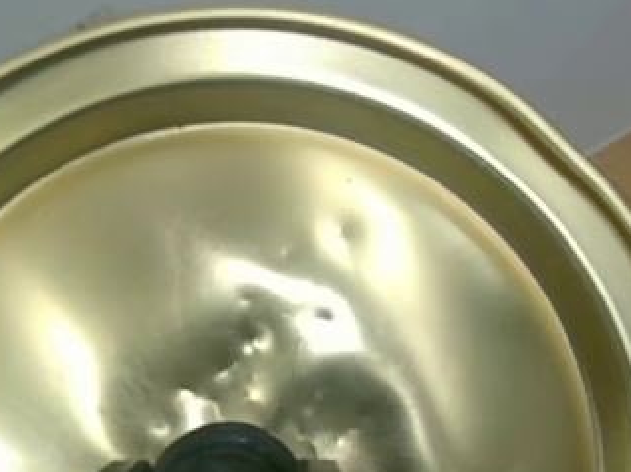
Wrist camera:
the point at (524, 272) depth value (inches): 5.9
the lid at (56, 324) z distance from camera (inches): 5.8
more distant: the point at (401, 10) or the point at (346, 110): point at (401, 10)
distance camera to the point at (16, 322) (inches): 5.8
